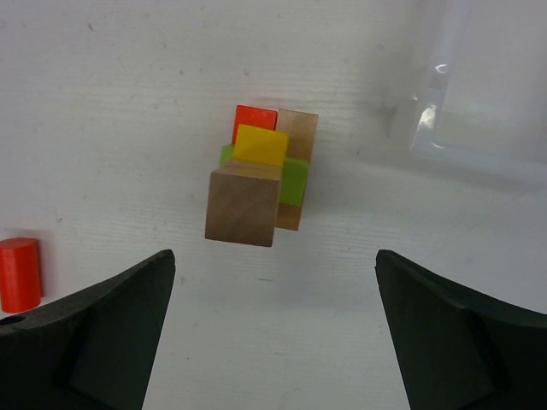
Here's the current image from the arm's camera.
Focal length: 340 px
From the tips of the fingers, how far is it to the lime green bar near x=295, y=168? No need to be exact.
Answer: Roughly 6 centimetres.
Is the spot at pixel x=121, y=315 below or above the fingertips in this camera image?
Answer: Below.
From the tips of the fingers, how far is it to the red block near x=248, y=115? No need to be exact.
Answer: Roughly 10 centimetres.
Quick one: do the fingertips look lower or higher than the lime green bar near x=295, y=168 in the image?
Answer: Lower.
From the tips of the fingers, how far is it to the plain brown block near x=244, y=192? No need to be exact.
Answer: Roughly 4 centimetres.
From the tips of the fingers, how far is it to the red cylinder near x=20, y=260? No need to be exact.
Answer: Roughly 21 centimetres.
